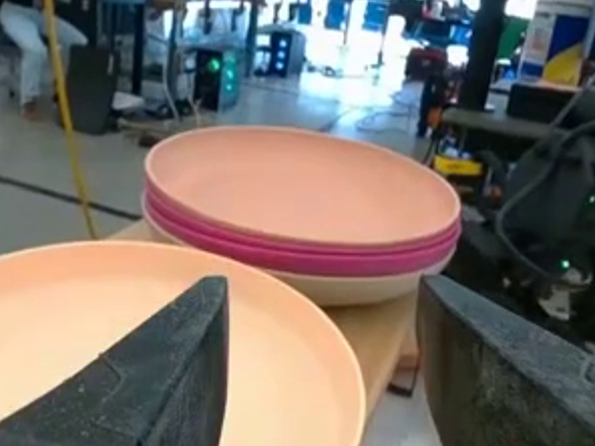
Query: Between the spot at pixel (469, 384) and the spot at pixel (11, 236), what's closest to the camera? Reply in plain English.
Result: Going with the spot at pixel (469, 384).
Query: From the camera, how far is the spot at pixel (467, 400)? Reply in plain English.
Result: 3.5 inches.
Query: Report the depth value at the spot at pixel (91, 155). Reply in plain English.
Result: It's roughly 137.7 inches from the lens.
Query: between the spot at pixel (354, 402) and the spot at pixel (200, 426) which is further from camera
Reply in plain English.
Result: My answer is the spot at pixel (354, 402).
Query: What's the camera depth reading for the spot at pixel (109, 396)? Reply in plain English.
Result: Roughly 2.6 inches.
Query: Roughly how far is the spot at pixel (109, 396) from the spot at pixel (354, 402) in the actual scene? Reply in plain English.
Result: I'd say 8.4 inches.
